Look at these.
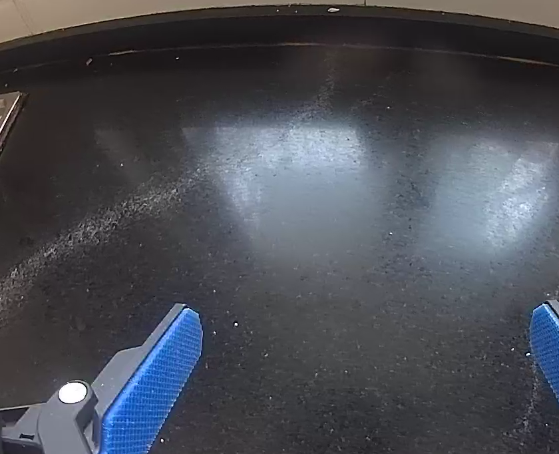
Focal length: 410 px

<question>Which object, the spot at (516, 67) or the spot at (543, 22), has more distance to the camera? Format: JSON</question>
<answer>{"result": "spot at (516, 67)"}</answer>
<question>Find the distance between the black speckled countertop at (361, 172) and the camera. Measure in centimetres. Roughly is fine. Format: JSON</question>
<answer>{"result_cm": 33}</answer>
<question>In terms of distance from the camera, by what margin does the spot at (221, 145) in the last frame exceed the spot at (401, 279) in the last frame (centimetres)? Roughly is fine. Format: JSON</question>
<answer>{"result_cm": 8}</answer>
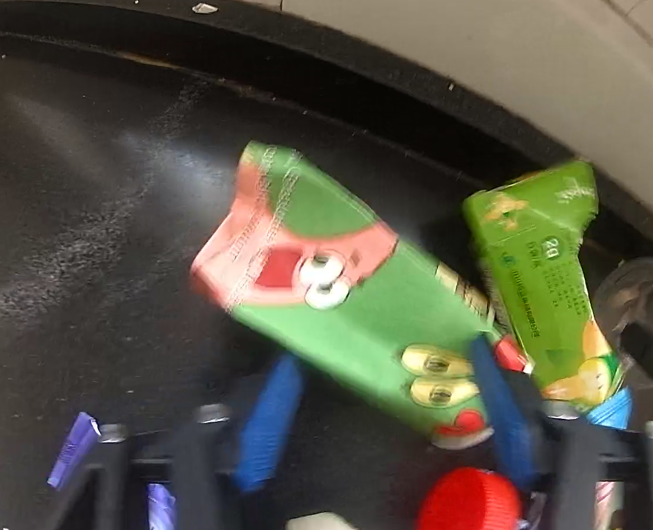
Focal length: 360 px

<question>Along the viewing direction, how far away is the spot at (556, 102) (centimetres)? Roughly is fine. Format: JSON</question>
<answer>{"result_cm": 11}</answer>
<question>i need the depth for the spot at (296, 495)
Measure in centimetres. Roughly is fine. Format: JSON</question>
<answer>{"result_cm": 14}</answer>
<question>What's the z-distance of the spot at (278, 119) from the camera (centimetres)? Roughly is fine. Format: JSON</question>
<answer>{"result_cm": 16}</answer>
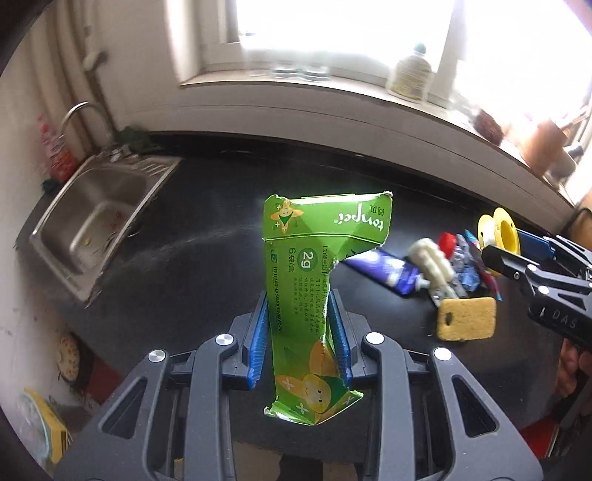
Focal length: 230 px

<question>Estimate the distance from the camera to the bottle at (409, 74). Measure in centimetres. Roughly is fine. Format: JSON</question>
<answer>{"result_cm": 30}</answer>
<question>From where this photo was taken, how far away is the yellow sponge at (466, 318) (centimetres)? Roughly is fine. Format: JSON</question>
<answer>{"result_cm": 25}</answer>
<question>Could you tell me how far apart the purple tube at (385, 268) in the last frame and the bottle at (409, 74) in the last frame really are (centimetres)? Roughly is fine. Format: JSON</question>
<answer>{"result_cm": 36}</answer>
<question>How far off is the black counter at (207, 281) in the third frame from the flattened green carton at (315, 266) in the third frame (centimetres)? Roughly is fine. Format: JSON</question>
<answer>{"result_cm": 27}</answer>
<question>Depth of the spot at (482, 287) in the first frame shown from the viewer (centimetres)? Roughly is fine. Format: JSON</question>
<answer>{"result_cm": 28}</answer>
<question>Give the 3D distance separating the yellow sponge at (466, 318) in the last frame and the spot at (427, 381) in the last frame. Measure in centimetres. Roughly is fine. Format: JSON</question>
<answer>{"result_cm": 29}</answer>
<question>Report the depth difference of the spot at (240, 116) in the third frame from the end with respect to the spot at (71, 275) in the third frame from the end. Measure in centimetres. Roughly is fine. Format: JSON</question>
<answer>{"result_cm": 5}</answer>
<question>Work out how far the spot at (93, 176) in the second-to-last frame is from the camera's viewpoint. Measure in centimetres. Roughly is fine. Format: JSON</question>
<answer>{"result_cm": 15}</answer>
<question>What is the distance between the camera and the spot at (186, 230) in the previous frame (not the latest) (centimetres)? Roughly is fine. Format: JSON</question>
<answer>{"result_cm": 15}</answer>
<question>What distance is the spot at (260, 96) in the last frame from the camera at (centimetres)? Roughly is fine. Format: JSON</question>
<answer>{"result_cm": 37}</answer>
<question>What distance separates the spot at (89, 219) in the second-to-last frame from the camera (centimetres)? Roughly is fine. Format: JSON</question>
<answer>{"result_cm": 14}</answer>
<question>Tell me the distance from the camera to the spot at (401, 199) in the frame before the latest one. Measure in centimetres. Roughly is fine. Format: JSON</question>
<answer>{"result_cm": 17}</answer>
